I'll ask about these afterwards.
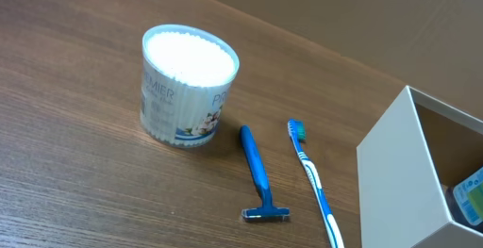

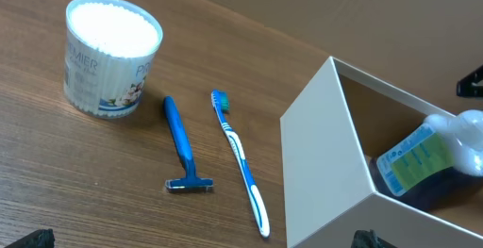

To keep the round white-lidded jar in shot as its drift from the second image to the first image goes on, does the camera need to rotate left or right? right
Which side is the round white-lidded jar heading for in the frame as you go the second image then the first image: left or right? right
